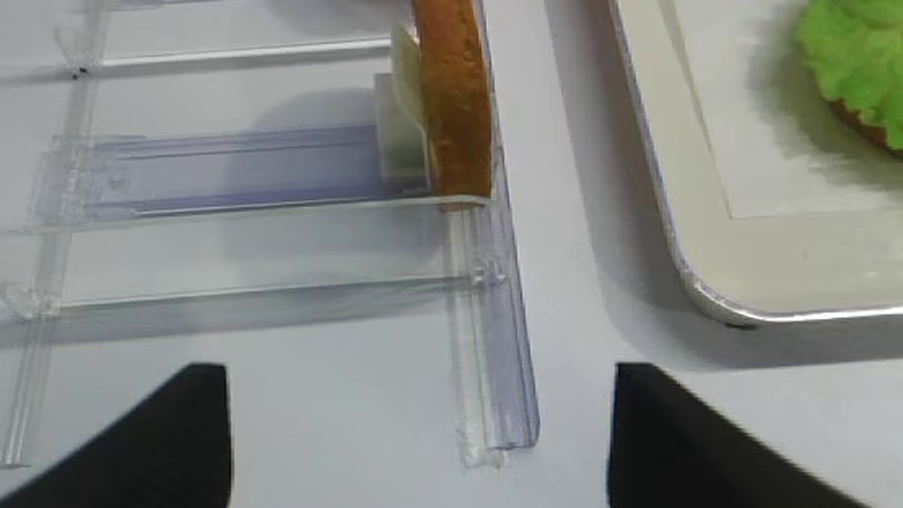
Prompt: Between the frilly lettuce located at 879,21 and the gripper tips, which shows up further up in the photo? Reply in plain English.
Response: In the photo, the frilly lettuce located at 879,21 appears further up.

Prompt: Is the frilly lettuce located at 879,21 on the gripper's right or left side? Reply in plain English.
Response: To center on the frilly lettuce located at 879,21, the arm must translate right.

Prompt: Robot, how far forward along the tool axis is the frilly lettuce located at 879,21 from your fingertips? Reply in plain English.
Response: The axial distance from the jaws to the frilly lettuce located at 879,21 is 20.8 centimeters.

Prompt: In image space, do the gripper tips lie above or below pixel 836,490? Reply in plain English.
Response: The gripper tips appear above pixel 836,490 in the 2D image.

